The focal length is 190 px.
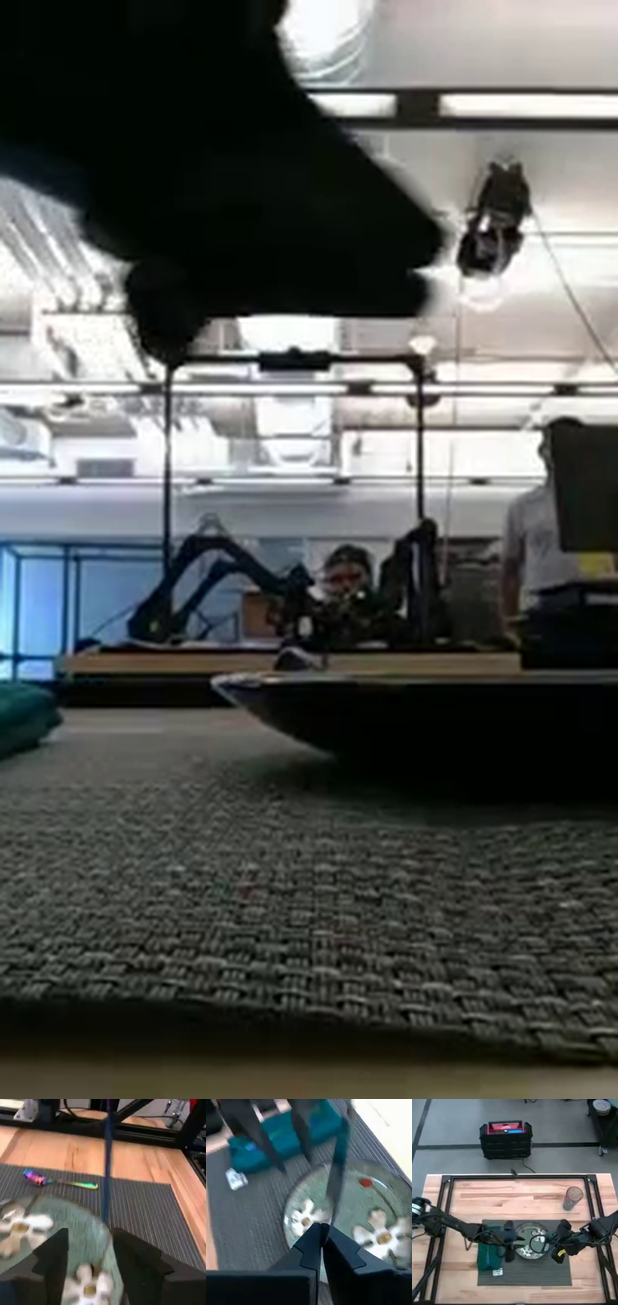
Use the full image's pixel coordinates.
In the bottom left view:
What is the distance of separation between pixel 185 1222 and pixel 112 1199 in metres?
0.129

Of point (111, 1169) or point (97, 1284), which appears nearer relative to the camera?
point (97, 1284)

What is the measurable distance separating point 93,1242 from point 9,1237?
0.360ft

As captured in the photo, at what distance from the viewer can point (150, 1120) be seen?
2.009ft

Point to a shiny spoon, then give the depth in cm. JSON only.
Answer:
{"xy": [55, 1181], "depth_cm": 34.4}

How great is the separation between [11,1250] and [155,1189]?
0.292m

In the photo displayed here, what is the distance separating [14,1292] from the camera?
3.3 centimetres

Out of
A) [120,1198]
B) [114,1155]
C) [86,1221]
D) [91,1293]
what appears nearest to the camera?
[91,1293]

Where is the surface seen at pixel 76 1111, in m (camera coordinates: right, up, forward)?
(-0.082, 0.278, 0.562)

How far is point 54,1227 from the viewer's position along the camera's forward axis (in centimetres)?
25.3

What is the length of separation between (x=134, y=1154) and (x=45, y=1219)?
0.992ft

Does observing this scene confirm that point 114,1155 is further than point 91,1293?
Yes

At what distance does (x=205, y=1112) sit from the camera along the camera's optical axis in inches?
18.32

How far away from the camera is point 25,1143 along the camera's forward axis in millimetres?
416

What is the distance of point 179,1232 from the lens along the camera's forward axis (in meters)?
0.321

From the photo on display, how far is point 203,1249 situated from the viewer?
12.05 inches

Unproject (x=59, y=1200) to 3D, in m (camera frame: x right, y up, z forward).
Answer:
(-0.069, 0.003, 0.285)

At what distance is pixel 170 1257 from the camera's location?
7.4cm
